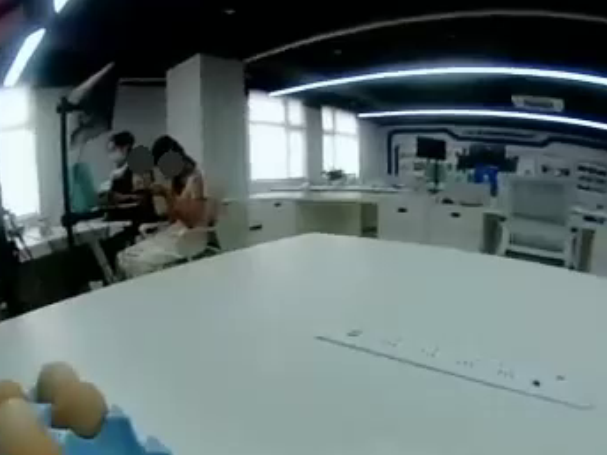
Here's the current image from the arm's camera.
[INFO] far object pixel (186, 55) vs pixel (586, 454): pixel (186, 55)
[INFO] far object pixel (499, 314) vs pixel (402, 280): pixel (402, 280)
[INFO] far object pixel (485, 374) vs pixel (276, 280): pixel (276, 280)
[INFO] pixel (287, 135) z distance from camera: 244 inches
[INFO] pixel (276, 280) / pixel (186, 55) distance: 179 inches
[INFO] distance from pixel (402, 280) to pixel (287, 135): 231 inches
